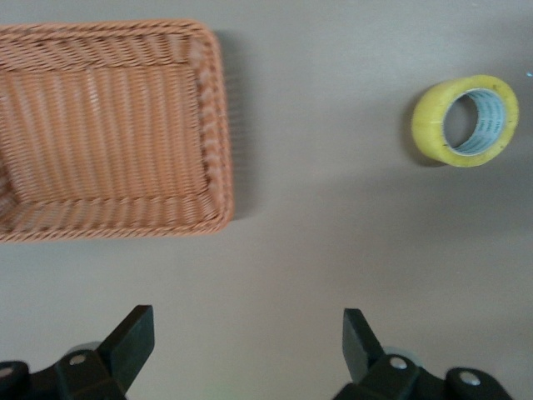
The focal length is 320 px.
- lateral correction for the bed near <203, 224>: not in the image
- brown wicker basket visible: yep
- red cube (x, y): no red cube in view
